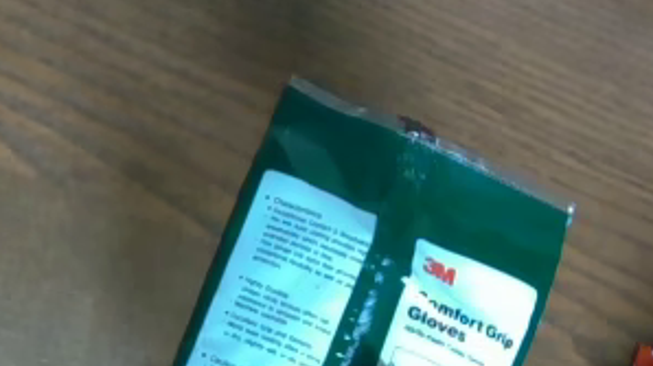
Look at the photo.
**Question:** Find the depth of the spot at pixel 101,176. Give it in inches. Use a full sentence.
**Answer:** The range from the camera to the spot at pixel 101,176 is 10.9 in.

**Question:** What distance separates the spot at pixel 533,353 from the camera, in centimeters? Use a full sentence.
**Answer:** The spot at pixel 533,353 has a depth from the camera of 31.7 cm.

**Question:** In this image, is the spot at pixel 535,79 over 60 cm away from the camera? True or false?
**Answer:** false

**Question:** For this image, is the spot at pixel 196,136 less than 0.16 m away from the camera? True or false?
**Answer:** false

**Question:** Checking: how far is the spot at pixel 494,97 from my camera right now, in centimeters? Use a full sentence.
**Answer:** Looking through the camera, the spot at pixel 494,97 is about 34.2 cm away.

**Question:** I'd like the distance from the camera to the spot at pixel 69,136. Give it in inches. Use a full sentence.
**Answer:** Seen from the camera, the spot at pixel 69,136 lies at a depth of 10.9 in.

